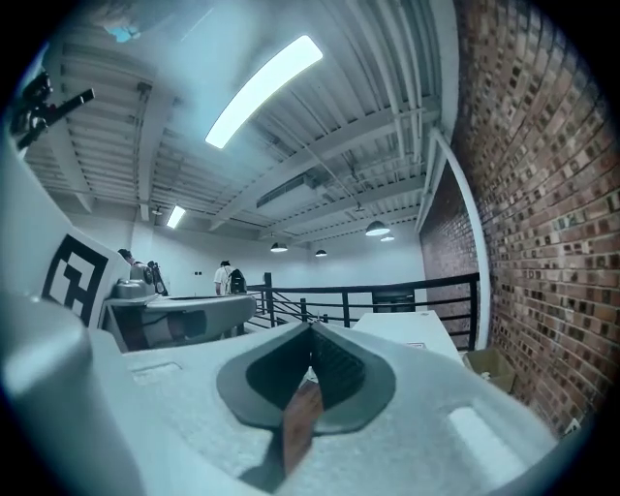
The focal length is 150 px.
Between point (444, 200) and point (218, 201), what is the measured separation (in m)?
4.694

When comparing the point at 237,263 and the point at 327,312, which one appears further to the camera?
the point at 327,312

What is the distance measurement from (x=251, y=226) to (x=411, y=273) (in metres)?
6.730

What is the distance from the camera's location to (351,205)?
3.552 meters

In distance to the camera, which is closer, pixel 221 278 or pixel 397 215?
pixel 221 278

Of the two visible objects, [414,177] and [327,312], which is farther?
[327,312]

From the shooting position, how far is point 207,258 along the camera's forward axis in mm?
4059

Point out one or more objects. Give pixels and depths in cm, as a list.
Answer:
- tabletop [401, 335]: 70.8 cm

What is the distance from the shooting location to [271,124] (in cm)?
152.7

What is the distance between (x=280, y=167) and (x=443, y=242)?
3.463 meters

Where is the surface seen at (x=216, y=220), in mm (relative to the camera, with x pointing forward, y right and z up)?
(3729, -2693, 833)

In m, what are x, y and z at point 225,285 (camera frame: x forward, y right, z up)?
(2.121, -1.370, -0.572)

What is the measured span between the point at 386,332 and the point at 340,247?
6.227 meters

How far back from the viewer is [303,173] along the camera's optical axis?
8.122 feet

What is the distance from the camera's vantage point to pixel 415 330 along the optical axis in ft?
2.367

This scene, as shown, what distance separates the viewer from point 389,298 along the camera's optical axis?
6.344 metres

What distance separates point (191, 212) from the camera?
11.258ft

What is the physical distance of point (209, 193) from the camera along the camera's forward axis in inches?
109.52
